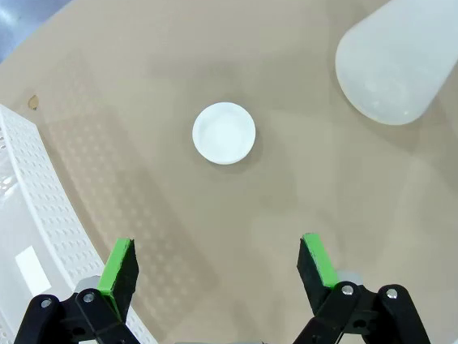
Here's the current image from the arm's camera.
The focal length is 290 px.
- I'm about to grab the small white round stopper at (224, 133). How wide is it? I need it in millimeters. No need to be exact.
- 54 millimetres.
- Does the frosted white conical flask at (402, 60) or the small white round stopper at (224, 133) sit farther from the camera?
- The small white round stopper.
